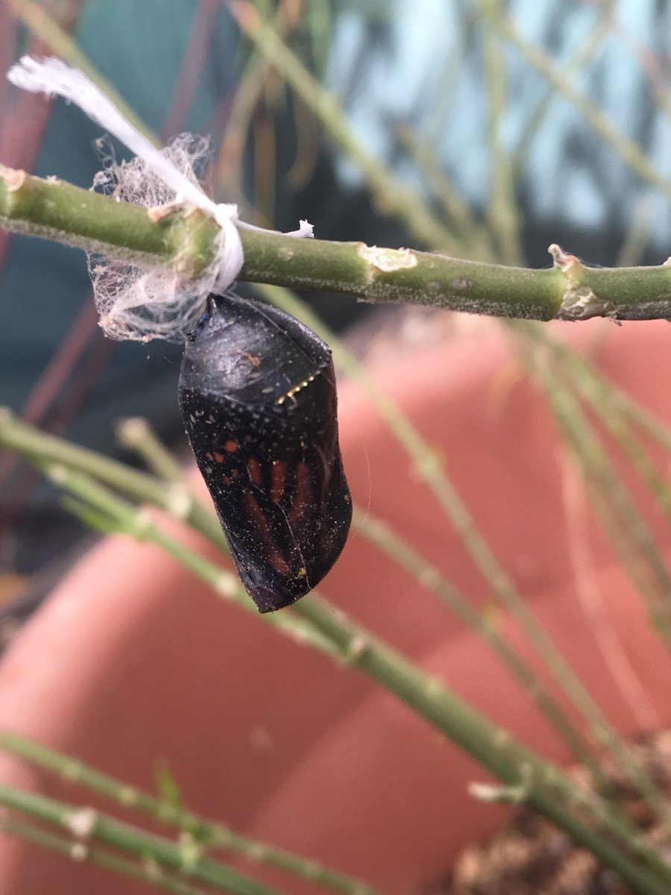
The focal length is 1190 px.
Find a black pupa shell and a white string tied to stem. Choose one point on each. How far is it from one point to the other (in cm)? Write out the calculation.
Black pupa shell: at (268, 443), depth ≈ 10.3 cm
White string tied to stem: at (147, 187), depth ≈ 9.4 cm
Offset across the image ≈ 2.2 cm
Depth offset = 10.3 − 9.4 = 0.9 cm
Straight-line distance = √(offset across the image² + depth offset²) = √(2.2² + 0.9²) = 2.4 cm
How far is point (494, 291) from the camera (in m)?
0.085
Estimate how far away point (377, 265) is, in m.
0.084
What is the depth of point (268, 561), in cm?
11.3
